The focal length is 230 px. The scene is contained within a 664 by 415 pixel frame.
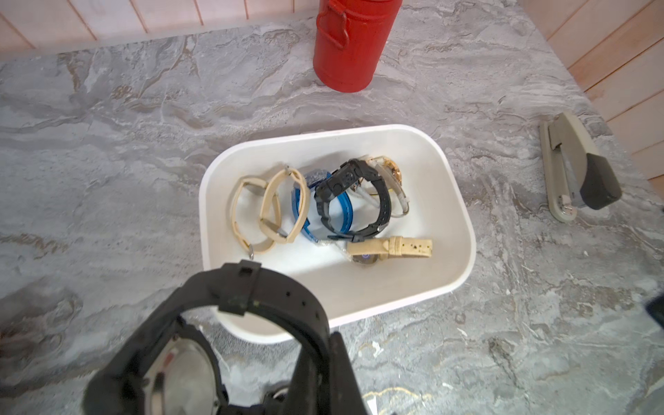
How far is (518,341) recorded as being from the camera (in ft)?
0.88

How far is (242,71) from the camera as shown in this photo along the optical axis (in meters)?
0.31

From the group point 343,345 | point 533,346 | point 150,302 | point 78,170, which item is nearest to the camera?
point 343,345

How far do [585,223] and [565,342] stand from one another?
16.4 cm

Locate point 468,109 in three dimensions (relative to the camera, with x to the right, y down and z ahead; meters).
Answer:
(0.218, -0.147, 0.356)

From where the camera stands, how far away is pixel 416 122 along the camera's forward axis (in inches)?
13.01

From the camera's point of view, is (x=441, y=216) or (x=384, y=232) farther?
(x=384, y=232)

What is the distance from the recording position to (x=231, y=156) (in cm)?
21.3

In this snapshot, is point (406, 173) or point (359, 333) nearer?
point (359, 333)

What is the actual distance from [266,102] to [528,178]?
0.38 m

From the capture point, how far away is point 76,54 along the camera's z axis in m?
0.28

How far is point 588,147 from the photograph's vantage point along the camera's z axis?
307 mm

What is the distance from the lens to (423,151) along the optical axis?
24.7 cm

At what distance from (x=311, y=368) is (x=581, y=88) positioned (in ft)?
2.22

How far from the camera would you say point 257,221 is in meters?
0.26

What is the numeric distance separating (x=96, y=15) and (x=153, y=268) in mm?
321

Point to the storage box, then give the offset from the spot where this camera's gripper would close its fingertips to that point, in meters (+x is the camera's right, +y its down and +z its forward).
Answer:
(449, 223), offset (0.126, -0.040, 0.144)

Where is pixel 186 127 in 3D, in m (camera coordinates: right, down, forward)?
(-0.167, -0.095, 0.278)
